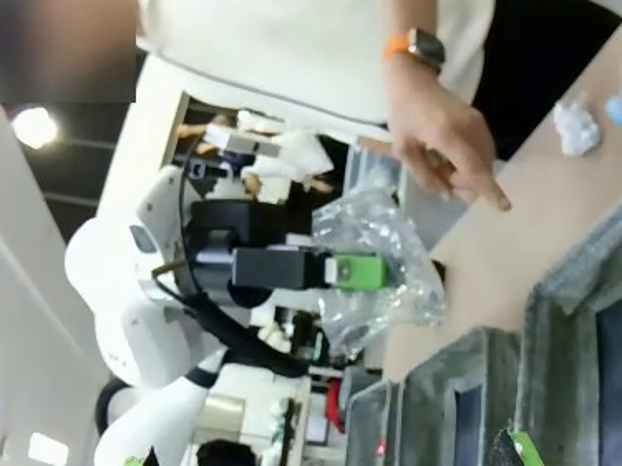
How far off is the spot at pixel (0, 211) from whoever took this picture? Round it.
Along the camera's viewing axis, the spot at pixel (0, 211) is 309 cm out.
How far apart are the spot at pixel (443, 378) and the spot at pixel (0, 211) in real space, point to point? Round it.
A string stretched from the spot at pixel (443, 378) to the spot at pixel (0, 211) would measure 295 cm.
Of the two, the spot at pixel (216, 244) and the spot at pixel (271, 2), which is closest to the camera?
Of the spot at pixel (216, 244) and the spot at pixel (271, 2), the lower depth value goes to the spot at pixel (216, 244).
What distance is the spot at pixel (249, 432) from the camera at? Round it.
The spot at pixel (249, 432) is at a depth of 587 cm.
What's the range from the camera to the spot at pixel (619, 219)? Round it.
The camera sees the spot at pixel (619, 219) at a depth of 45 cm.
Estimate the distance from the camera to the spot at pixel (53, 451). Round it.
The camera is separated from the spot at pixel (53, 451) by 429 cm.
